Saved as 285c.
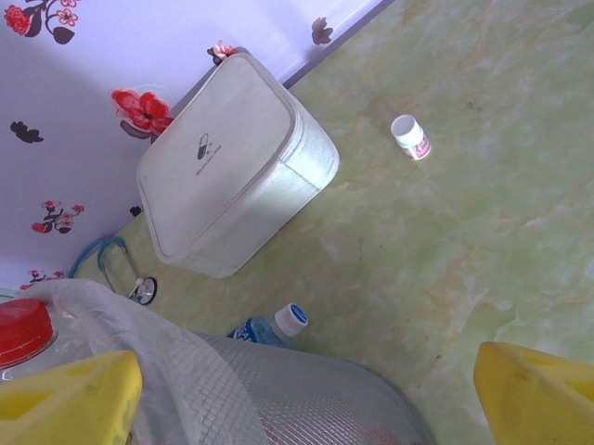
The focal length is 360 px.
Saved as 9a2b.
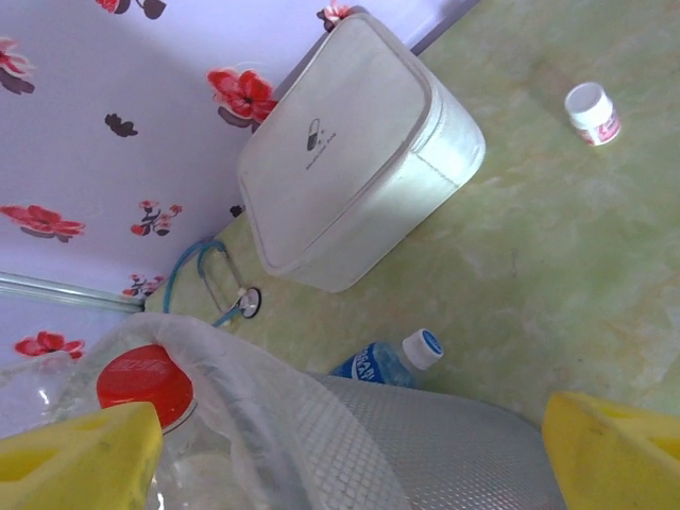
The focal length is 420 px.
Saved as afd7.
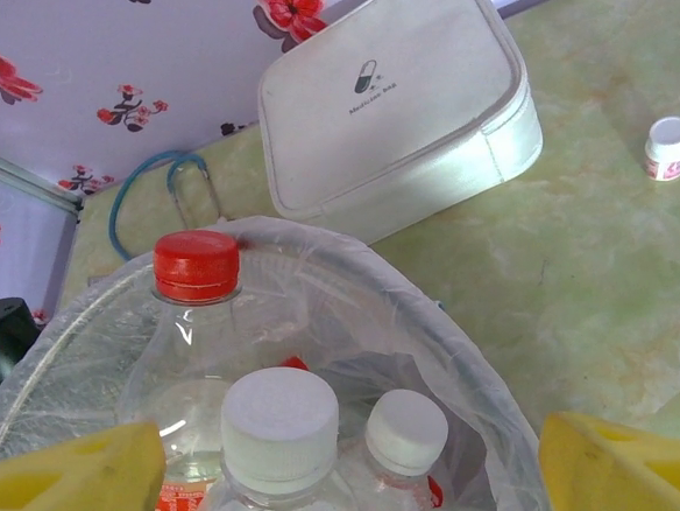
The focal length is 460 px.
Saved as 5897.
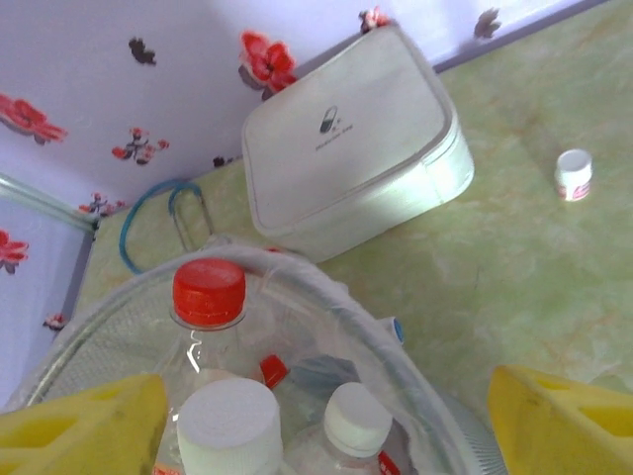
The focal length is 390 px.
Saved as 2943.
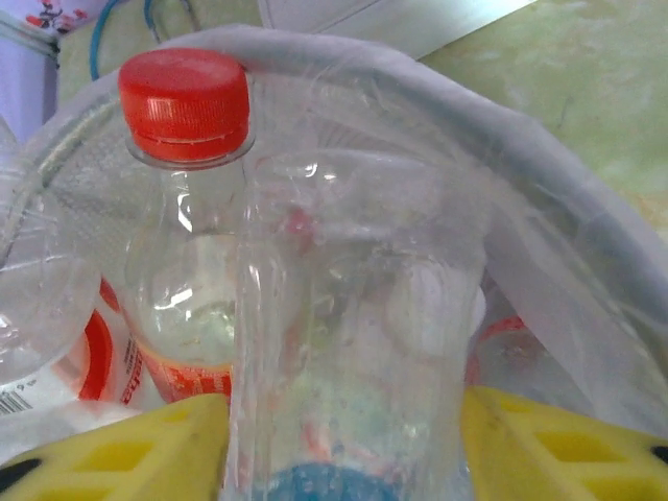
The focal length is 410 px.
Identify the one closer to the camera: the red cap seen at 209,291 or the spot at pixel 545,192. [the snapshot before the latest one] red cap seen at 209,291
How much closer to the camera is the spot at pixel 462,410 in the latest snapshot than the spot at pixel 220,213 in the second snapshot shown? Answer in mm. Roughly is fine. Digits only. 649
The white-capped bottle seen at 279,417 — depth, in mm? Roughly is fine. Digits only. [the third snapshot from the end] 120
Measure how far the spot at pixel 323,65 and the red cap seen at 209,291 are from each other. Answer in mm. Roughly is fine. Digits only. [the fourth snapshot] 444
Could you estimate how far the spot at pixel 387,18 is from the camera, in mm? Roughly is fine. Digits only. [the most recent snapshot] 314
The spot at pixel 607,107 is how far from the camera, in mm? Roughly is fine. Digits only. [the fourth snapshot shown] 399
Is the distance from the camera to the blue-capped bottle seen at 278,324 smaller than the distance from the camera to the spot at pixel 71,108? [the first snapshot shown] yes
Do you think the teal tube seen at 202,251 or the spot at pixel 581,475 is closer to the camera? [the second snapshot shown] spot at pixel 581,475
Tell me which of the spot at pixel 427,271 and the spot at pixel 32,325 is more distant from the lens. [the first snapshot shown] spot at pixel 427,271
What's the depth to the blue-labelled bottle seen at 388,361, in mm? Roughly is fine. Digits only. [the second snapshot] 363
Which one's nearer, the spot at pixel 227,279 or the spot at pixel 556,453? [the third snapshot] spot at pixel 556,453
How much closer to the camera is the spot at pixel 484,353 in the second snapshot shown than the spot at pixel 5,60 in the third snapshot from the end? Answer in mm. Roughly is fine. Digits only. 241
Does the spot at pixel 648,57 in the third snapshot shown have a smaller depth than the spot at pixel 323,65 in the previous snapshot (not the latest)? yes
